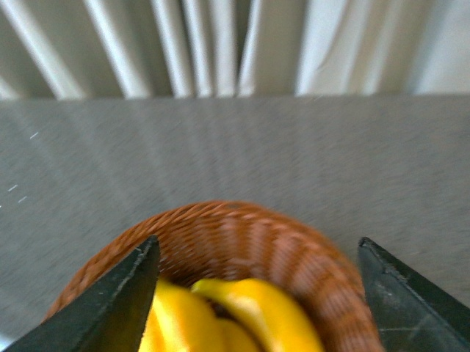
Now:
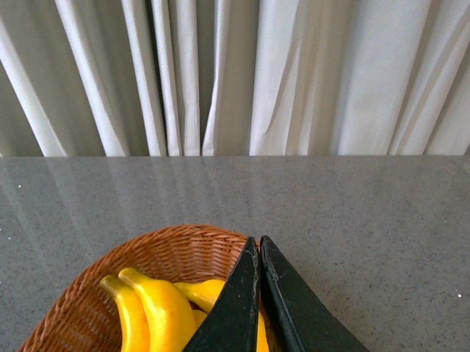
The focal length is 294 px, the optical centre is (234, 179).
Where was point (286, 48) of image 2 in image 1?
out of view
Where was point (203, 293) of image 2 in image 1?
[239, 300]
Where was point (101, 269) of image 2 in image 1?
[110, 260]
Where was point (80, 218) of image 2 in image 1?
[97, 177]
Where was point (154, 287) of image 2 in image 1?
[172, 301]
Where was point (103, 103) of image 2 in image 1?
[115, 30]
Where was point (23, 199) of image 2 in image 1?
[38, 151]
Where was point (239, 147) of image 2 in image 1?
[285, 83]
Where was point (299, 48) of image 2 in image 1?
out of view
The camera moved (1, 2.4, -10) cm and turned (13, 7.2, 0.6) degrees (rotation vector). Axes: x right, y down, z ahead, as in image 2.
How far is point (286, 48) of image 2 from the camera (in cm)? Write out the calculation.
Match in image 1: out of view, so can't triangulate
Depth ≈ 47.4 cm
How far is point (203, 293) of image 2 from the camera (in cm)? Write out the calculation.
Match in image 1: (239, 300)
Lens distortion: small
Corrected for the turn = (239, 300) rotated by (-13, -7.2, -0.6) degrees = (202, 389)
Disparity in y = 389 − 293 = 96 px
Pixels from centre = 389 − 179 = 210 px
Depth = (focal length × move down − pixels from centre × move ahead) ÷ disparity = (294 × 2.4 − 210 × (-10)) ÷ 96 = (705.6 − (-2100)) ÷ 96 = 2805.6 ÷ 96 = 29.2 cm
